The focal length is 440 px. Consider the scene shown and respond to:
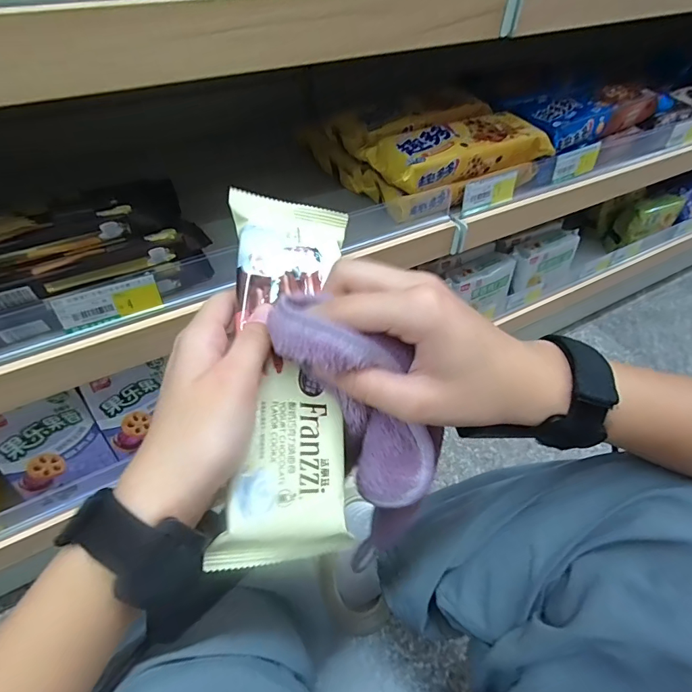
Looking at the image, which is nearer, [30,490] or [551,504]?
[551,504]

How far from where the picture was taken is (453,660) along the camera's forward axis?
54.0 cm

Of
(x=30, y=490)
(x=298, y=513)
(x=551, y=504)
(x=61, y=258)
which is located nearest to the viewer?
(x=298, y=513)

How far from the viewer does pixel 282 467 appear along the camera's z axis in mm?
226

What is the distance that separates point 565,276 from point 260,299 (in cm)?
68.9

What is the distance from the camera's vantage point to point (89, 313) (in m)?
0.36

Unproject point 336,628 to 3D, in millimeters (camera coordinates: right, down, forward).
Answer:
(-11, 353, 545)

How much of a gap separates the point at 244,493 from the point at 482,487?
0.941 feet

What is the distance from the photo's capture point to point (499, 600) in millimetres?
337

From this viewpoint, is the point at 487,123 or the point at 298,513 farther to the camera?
the point at 487,123

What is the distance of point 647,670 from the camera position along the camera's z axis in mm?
233

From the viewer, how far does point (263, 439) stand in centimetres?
22.6

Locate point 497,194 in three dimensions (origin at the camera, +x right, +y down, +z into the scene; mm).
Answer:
(184, -184, 533)

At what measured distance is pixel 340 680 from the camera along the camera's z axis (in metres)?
0.52

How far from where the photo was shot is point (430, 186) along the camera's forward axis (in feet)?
1.58

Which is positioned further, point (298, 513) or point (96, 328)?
point (96, 328)

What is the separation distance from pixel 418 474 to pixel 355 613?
404 millimetres

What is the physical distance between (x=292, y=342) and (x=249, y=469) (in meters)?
0.07

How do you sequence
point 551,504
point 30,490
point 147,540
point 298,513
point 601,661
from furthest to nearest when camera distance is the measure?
point 30,490 → point 551,504 → point 601,661 → point 298,513 → point 147,540

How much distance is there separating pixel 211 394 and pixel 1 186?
1.399 feet

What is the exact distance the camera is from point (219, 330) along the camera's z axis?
0.780 ft

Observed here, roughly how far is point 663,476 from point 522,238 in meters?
0.56

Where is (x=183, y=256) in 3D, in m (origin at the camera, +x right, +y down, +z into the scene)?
(-0.146, -0.080, 0.392)
